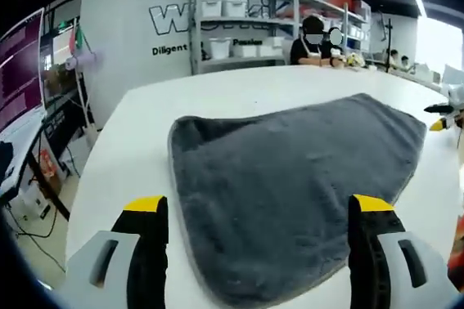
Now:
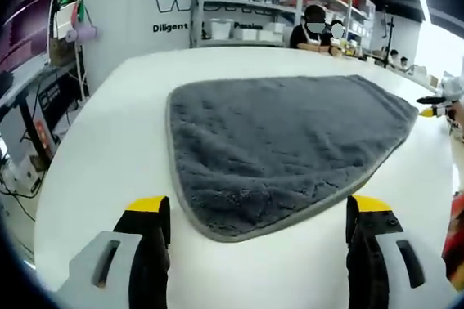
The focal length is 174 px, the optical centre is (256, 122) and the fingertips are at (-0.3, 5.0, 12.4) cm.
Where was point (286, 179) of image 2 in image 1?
[293, 255]
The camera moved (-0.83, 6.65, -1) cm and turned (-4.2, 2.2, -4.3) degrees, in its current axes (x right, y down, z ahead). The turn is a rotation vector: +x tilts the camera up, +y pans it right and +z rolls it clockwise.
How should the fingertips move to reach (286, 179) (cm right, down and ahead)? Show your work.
In image 1: (293, 255)
Lens distortion: too large to triangulate
Depth by eye ~ 15.0 cm
Right of the camera ~ 2.7 cm
Down from the camera ~ 5.2 cm
Offset = (right, down, depth) - fingertips = (2.7, 5.2, 15.0) - (-0.3, 5.0, 12.4) = (3.0, 0.2, 2.6) cm
Between the fingers? no
